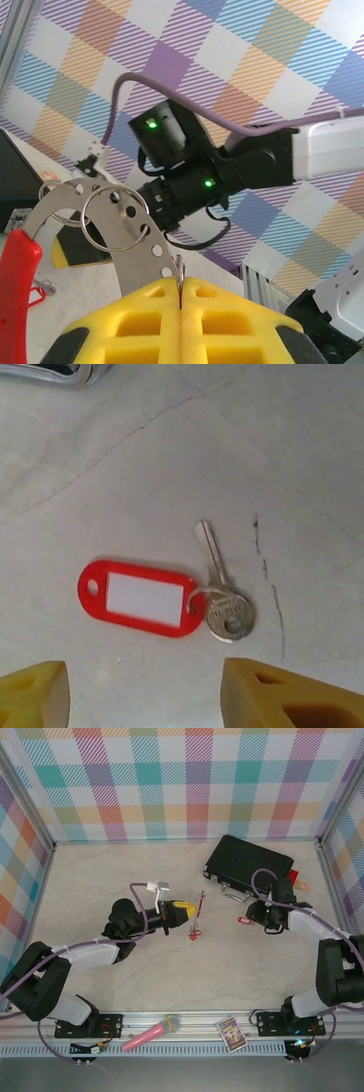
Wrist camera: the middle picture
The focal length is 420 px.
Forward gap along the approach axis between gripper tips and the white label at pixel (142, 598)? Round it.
Around 2 inches to go.
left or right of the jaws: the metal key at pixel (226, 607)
Confirmed: right.
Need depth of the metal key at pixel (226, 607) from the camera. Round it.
Maybe 5 inches.
